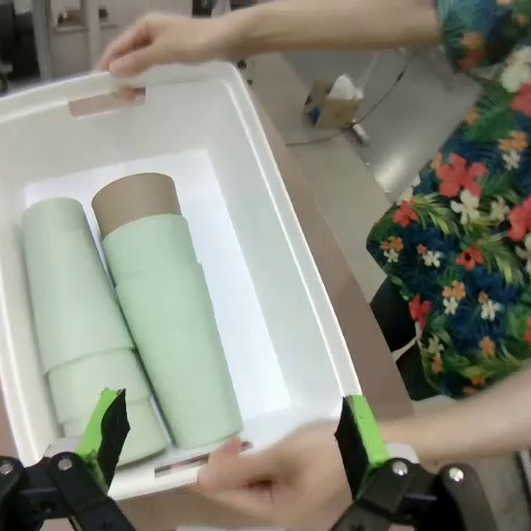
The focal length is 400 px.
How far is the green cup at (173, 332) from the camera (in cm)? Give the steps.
Real span ≈ 14.2 cm
Opposite edges: (157, 270), (203, 445)
Apparent span = √((203 - 157)² + (445 - 270)²) = 181 px
Depth = focal length · real span / apparent span = 400 · 14.2 / 181 = 31.4 cm
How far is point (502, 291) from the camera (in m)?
0.445
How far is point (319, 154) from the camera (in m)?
2.135
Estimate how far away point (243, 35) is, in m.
0.336
